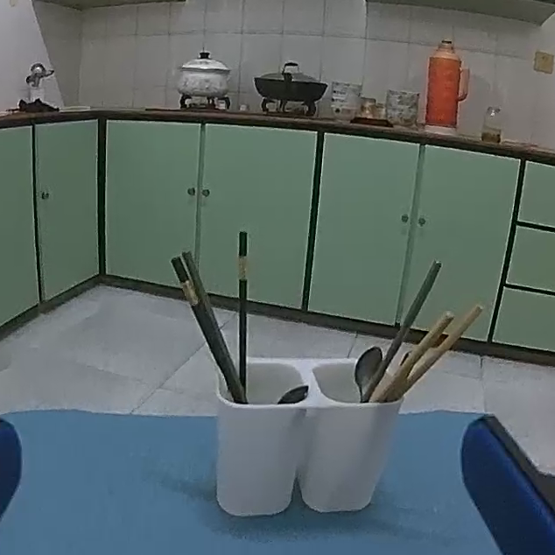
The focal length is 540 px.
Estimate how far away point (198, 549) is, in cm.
40.0
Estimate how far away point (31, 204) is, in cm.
186.6
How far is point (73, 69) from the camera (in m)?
2.704
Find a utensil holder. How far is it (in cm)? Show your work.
Pixel: (265, 433)
Edge pixels: (218, 437), (308, 438)
Apparent span = sqrt((308 - 218)^2 + (438 - 437)^2) = 90 px
Actual span: about 7.2 cm
Depth = focal length * actual span / apparent span = 540 * 7.2 / 90 = 43.2 cm
